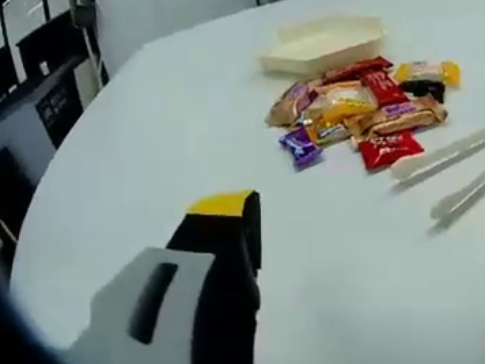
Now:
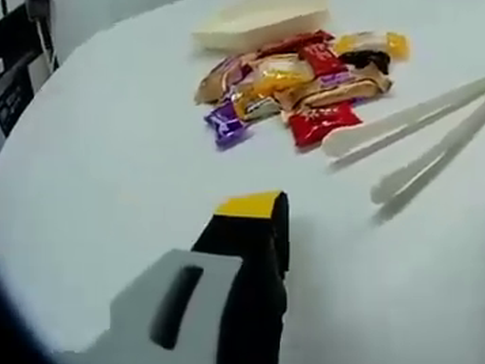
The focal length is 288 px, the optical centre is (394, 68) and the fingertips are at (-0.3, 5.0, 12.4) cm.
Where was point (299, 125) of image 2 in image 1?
[368, 151]
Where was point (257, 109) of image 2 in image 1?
[329, 134]
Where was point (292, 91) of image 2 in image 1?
[360, 119]
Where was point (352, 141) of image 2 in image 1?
[414, 166]
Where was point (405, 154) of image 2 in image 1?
[459, 178]
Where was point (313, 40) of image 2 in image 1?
[373, 67]
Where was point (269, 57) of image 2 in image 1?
[335, 85]
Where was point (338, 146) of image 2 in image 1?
[403, 170]
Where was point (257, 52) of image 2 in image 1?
[322, 78]
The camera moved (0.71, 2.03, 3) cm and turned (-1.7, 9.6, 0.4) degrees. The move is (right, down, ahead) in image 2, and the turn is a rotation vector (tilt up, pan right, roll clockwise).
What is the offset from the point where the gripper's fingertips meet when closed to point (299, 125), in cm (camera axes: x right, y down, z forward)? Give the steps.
In image 1: (368, 151)
Lens distortion: too large to triangulate
Estimated depth ≈ 17.9 cm
Right of the camera ≈ -6.2 cm
Down from the camera ≈ 3.8 cm
From the fingertips = (right, down, depth) − fingertips = (-6.2, 3.8, 17.9) − (-0.3, 5.0, 12.4) = (-5.9, -1.2, 5.5) cm
If I closed now, would that point be between the fingertips? no
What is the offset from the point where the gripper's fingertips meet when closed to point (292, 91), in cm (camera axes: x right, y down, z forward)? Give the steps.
In image 1: (360, 119)
Lens distortion: small
With the camera's turn undone = (360, 119) rotated by (1.7, -9.6, -0.4) degrees = (310, 112)
Parallax in y = 112 − 91 = 21 px
Pixels from centre = 112 − 68 = 44 px
Depth = (focal length × move down − pixels from centre × move ahead) / parallax = (288 × 2.03 − 44 × 3) / 21 = (584.64 − 132) / 21 = 452.64 / 21 = 21.6 cm
Right of the camera ≈ -8.0 cm
Down from the camera ≈ 1.9 cm
From the fingertips = (right, down, depth) − fingertips = (-8.0, 1.9, 21.6) − (-0.3, 5.0, 12.4) = (-7.7, -3.1, 9.2) cm
If I closed now, would that point be between the fingertips? no
